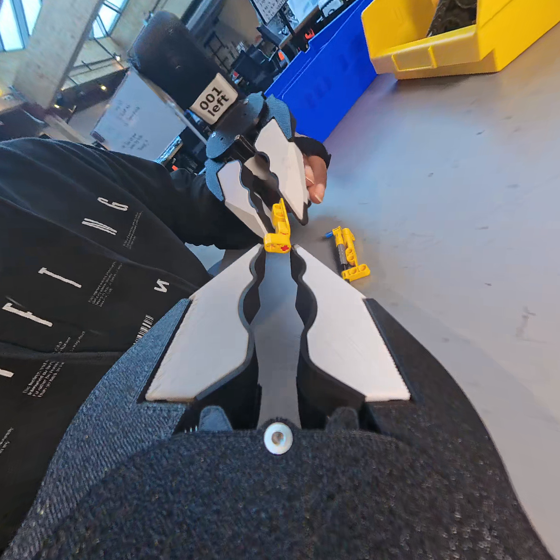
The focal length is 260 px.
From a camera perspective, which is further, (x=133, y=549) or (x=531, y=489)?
(x=531, y=489)

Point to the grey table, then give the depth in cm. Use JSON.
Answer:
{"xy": [471, 231], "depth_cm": 17.5}

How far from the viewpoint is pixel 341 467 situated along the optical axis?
4.9 cm

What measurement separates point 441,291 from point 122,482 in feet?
0.595

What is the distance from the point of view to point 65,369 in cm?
21.5

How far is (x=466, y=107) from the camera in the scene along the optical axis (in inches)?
9.89

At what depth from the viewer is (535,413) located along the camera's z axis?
111 mm

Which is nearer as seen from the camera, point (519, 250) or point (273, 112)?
point (519, 250)

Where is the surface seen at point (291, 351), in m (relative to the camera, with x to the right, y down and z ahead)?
(0.011, 0.061, 0.223)

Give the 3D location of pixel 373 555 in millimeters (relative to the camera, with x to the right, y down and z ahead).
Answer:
(14, 41, 39)

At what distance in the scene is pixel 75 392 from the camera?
21.5cm

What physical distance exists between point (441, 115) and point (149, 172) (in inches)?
15.74

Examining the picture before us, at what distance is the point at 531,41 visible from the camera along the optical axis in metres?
0.235

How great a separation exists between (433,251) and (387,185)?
0.364 ft

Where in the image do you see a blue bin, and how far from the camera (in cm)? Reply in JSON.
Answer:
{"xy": [333, 93], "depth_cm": 42.6}

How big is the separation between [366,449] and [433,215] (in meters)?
0.206

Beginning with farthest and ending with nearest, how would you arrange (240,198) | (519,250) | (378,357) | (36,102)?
(36,102), (240,198), (519,250), (378,357)

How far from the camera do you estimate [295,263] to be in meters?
0.128

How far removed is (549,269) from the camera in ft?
0.442
